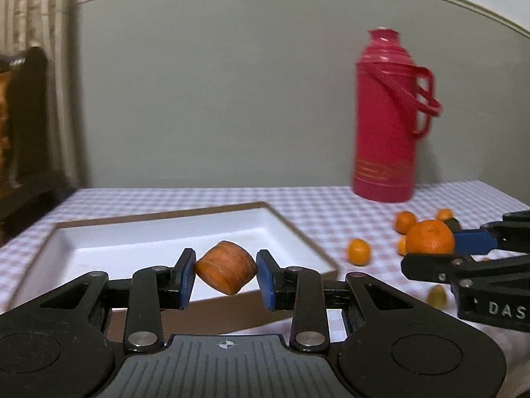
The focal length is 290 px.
In camera depth, does carrying the box at (x=288, y=229) to the ridged orange-brown fruit at (x=226, y=267) take it farther from the lens or closer to the lens?
closer
Is a finger opening of 10 millimetres too small for the ridged orange-brown fruit at (x=226, y=267)?
yep
